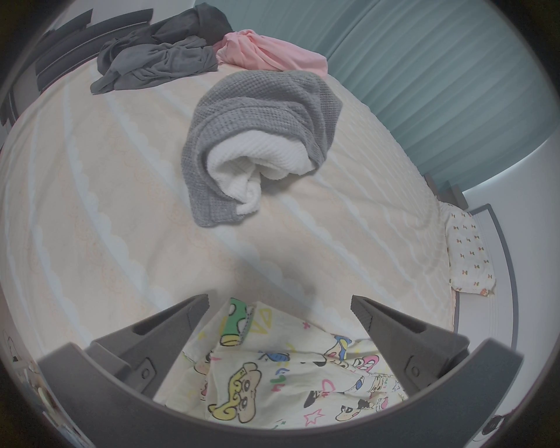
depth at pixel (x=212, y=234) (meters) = 0.127
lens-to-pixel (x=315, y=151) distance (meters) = 0.162
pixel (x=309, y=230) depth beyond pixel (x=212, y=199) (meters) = 0.058
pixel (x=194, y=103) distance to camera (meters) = 0.163
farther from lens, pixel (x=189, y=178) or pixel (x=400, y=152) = pixel (x=400, y=152)
